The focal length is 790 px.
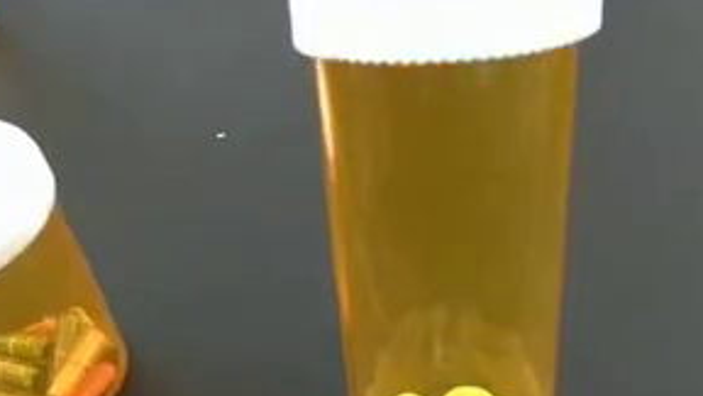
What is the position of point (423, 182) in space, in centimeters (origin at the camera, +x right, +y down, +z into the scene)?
(0.6, -0.1, 7.1)

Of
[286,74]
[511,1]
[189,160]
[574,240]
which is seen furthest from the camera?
[286,74]

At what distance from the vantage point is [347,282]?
0.264 ft

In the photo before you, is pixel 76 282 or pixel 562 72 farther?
pixel 76 282

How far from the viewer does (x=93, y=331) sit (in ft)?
0.60

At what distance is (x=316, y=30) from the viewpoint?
7.1 centimetres

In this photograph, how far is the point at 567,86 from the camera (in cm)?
7.2

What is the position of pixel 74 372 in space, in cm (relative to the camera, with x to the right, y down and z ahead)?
(-6.5, 4.1, 18.1)

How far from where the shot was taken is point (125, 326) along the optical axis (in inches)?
8.33

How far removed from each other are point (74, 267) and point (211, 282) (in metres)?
0.05

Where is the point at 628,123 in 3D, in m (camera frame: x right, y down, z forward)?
(0.087, -0.023, 0.250)

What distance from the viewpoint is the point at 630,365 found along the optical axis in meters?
0.19

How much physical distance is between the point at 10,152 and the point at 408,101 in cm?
12.1

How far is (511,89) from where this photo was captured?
0.223ft

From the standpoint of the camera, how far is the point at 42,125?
27.5 cm

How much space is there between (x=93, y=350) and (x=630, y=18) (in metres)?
0.21

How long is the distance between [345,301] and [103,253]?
165 mm

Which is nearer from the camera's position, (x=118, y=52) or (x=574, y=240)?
(x=574, y=240)

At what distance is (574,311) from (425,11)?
152 millimetres

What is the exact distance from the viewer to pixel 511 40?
0.216 feet

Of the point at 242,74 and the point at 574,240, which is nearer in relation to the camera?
the point at 574,240

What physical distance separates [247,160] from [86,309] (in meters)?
0.09

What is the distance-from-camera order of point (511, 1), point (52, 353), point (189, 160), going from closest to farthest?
point (511, 1) < point (52, 353) < point (189, 160)
